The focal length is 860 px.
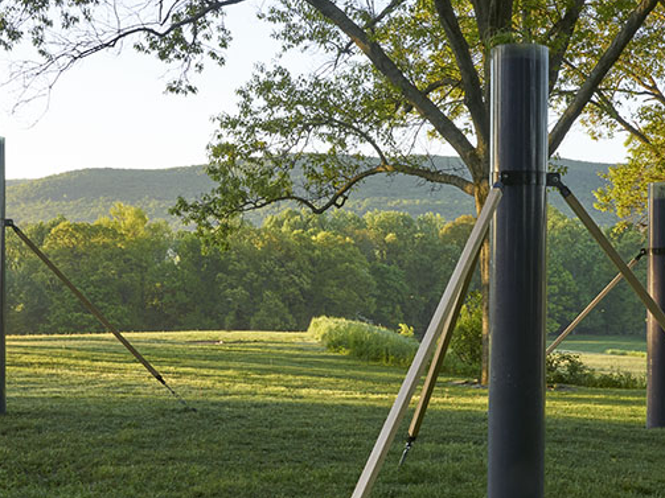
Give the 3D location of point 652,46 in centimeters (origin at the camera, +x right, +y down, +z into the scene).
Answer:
(660, -417, 1738)

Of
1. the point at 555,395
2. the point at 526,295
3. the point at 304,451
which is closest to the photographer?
the point at 526,295

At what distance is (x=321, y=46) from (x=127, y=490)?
36.3 feet

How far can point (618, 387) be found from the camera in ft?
53.3

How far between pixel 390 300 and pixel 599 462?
61.8 metres

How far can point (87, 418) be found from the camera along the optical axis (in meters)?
9.95

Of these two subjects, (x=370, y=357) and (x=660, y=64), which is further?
(x=370, y=357)

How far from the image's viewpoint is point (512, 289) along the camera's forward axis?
202 inches

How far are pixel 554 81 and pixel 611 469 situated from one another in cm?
828

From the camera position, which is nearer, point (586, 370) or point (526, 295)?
point (526, 295)

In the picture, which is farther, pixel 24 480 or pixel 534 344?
pixel 24 480

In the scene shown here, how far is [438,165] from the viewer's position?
1698 centimetres

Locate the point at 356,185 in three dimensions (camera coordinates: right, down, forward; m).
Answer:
(0.48, -1.24, 16.81)

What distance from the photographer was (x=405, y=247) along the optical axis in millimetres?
74460

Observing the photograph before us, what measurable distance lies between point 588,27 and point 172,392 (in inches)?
432

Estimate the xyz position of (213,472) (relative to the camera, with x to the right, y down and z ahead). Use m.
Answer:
(-0.95, 1.81, 6.94)

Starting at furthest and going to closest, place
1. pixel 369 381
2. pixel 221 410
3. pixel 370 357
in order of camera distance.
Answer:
pixel 370 357, pixel 369 381, pixel 221 410

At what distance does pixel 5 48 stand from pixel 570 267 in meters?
58.3

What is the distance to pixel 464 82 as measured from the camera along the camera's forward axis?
1315 centimetres

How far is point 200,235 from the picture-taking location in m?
16.4

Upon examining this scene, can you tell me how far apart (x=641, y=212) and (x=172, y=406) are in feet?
44.6

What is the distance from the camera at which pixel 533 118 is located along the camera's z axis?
5201 mm

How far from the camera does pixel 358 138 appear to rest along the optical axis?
53.3 feet
